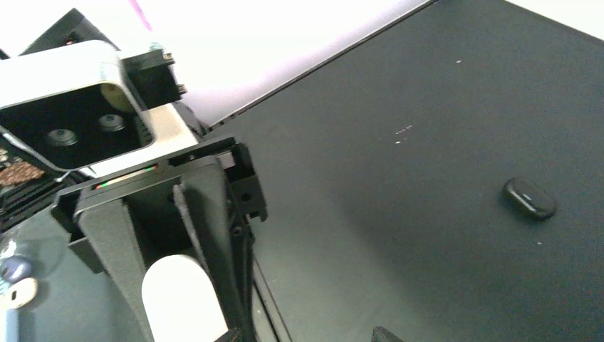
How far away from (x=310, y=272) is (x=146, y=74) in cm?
39.6

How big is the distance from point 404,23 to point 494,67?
236 millimetres

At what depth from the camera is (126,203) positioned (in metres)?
0.144

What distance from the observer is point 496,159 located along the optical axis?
477mm

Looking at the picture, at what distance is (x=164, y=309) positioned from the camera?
0.396ft

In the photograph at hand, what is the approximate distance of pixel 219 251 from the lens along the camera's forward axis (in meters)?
0.137

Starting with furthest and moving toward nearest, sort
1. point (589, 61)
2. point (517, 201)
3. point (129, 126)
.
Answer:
point (589, 61) > point (517, 201) > point (129, 126)

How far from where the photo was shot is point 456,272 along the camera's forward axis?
40.9 cm

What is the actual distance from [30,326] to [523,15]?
110.8cm

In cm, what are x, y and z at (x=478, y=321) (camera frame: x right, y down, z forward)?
(22.1, 18.3, 37.4)

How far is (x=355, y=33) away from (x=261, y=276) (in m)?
0.609

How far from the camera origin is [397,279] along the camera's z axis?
1.389 ft

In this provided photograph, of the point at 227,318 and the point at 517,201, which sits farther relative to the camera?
the point at 517,201

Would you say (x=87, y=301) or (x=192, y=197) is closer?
(x=192, y=197)

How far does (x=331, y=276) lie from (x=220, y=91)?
0.473 m

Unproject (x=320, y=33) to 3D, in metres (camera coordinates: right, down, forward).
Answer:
(0.052, -0.321, 0.715)

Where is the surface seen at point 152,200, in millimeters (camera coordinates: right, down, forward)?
(-71, 14, 150)

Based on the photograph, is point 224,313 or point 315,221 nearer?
point 224,313

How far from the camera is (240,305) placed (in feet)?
0.448

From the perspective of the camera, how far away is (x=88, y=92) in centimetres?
10.7

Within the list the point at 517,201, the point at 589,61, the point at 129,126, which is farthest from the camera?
the point at 589,61

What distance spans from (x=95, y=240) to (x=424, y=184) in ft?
1.493

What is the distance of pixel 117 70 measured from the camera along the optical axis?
0.110 metres
